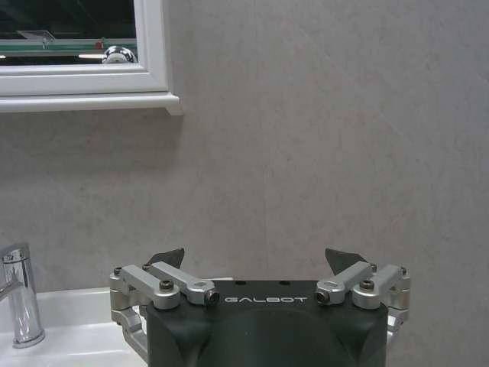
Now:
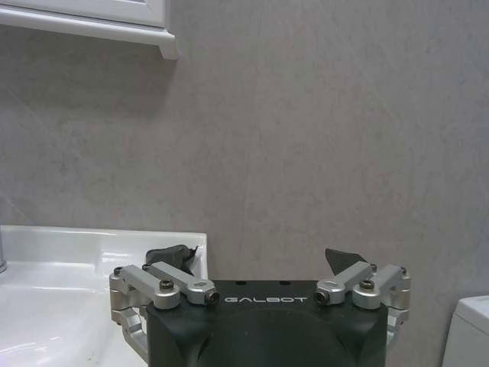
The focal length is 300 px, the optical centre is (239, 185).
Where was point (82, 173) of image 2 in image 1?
[107, 234]
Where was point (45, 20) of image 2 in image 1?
[62, 103]
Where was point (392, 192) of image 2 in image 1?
[415, 210]
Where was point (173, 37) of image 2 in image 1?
[177, 98]
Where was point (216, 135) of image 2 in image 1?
[230, 179]
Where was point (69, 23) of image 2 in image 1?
[82, 102]
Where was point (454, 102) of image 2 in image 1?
[464, 111]
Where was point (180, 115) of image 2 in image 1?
[193, 165]
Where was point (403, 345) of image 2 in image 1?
out of view
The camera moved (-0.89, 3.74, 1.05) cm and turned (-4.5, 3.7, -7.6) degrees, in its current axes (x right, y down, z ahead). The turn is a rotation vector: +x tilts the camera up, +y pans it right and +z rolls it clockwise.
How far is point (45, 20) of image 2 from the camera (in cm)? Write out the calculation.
In image 1: (62, 103)
Lens distortion: small
Without the rotation = (62, 103) rotated by (4.5, -3.7, 7.6) degrees = (44, 47)
Parallax in y = 47 - 20 = 27 px
Pixels from centre = 47 - 185 = -138 px
Depth = (focal length * move down - pixels from centre * move ahead) / parallax = (300 * 3.74 - (-138) * 1.05) / 27 = (1122 - (-144.9)) / 27 = 1266.9 / 27 = 46.9 cm
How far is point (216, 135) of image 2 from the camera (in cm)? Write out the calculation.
In image 1: (230, 179)
Lens distortion: small
Without the rotation = (230, 179) rotated by (4.5, -3.7, 7.6) degrees = (213, 153)
Parallax in y = 153 - 135 = 18 px
Pixels from centre = 153 - 185 = -32 px
Depth = (focal length * move down - pixels from centre * move ahead) / parallax = (300 * 3.74 - (-32) * 1.05) / 18 = (1122 - (-33.6)) / 18 = 1155.6 / 18 = 64.2 cm
